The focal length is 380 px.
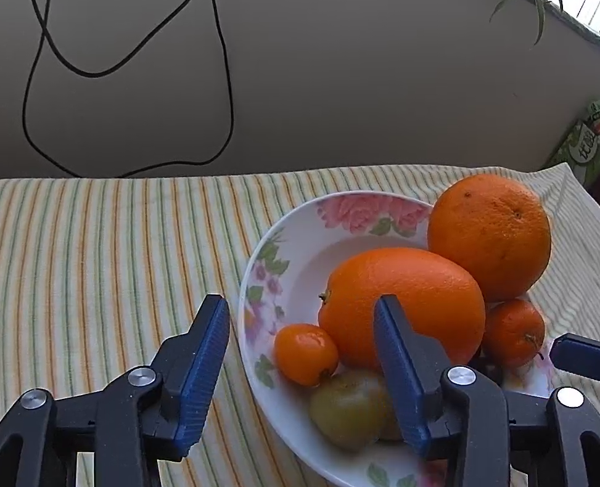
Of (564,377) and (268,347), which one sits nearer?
(268,347)

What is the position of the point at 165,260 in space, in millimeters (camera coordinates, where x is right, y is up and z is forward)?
(-72, -10, 196)

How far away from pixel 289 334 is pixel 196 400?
7.0 centimetres

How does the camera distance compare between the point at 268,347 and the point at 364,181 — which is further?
the point at 364,181

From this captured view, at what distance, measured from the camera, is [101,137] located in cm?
37.6

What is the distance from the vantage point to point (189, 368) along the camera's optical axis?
0.083 metres

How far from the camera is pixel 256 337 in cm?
15.2

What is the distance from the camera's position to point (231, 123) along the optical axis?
428 mm

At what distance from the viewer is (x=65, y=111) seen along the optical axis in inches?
13.07

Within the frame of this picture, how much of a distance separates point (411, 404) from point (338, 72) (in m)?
0.414

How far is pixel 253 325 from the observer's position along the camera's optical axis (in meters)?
0.156

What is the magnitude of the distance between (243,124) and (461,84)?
1.051 ft

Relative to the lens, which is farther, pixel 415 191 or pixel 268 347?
pixel 415 191

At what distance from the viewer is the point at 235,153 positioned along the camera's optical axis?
46.5cm

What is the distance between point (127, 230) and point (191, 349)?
0.442 feet

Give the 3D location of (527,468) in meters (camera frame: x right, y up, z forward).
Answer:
(0.049, -0.051, 0.061)

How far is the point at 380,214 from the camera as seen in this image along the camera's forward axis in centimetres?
22.3

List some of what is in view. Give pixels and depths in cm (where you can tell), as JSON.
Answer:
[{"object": "oval orange", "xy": [402, 296]}, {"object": "striped cloth", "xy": [1, 290], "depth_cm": 15.3}]
